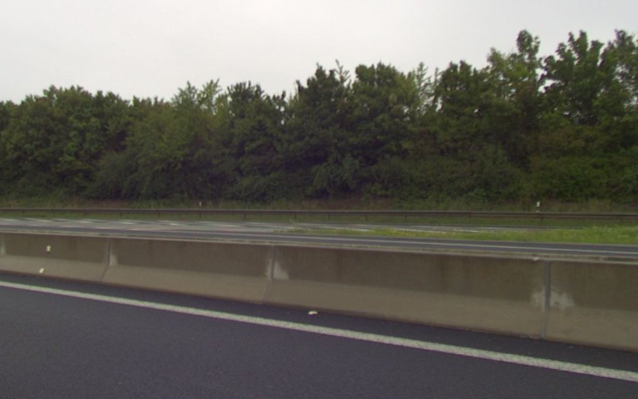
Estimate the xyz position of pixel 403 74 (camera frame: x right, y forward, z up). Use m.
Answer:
(6.22, 51.54, 9.17)

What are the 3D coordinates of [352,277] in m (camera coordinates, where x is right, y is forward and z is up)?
(0.40, 8.35, -0.94)

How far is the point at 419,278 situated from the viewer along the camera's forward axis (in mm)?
7908

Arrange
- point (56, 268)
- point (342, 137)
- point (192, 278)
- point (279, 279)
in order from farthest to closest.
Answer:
point (342, 137) → point (56, 268) → point (192, 278) → point (279, 279)

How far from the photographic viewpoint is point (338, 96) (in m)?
52.1

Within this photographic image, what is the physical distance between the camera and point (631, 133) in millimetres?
45073

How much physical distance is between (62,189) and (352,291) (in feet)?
203

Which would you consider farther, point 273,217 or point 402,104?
point 402,104

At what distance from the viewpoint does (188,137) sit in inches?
2321

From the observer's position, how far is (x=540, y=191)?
148 ft

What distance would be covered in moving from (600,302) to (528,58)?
46.9 metres

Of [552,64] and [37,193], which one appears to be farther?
[37,193]

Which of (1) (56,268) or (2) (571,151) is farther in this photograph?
(2) (571,151)

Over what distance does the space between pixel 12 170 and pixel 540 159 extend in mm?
50497

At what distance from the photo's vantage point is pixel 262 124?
54.8 meters

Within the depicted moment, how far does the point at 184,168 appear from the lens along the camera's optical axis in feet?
192

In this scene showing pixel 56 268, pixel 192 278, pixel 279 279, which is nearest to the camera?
pixel 279 279

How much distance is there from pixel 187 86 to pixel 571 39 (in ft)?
101

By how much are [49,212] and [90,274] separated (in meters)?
50.1

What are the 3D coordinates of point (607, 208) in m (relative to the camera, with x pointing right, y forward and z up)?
(17.28, 43.31, -0.50)

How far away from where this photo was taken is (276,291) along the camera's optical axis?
8.90 metres

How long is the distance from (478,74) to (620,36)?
9.01 meters

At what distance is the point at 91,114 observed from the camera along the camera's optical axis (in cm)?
6398
